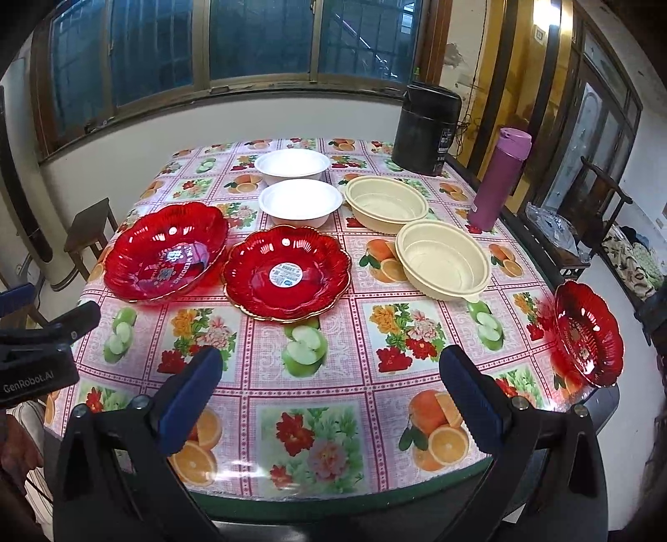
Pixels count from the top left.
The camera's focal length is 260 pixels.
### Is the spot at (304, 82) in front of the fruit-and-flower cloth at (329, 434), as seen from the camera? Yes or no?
no

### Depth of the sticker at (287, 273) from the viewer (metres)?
0.336 m

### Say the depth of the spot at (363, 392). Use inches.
9.4 in

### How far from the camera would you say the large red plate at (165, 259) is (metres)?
0.333 m

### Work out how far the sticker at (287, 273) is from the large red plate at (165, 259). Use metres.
0.196 m

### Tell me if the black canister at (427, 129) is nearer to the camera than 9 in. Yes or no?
no

